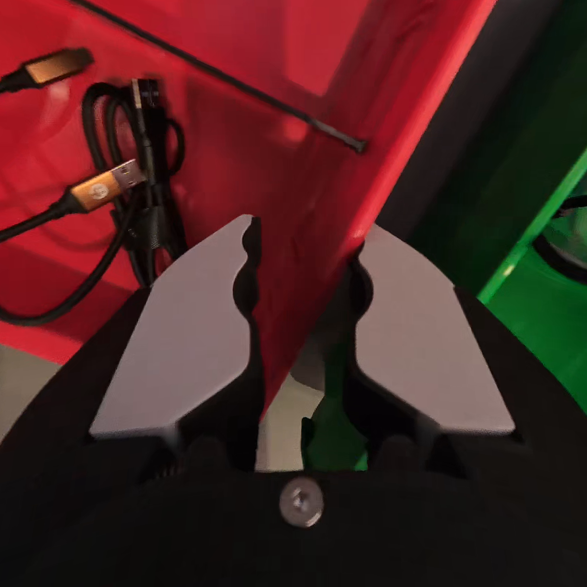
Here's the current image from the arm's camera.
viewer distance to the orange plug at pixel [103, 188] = 0.170 m.
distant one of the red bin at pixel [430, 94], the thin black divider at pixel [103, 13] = The thin black divider.
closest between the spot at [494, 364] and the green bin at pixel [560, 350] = The spot at [494, 364].
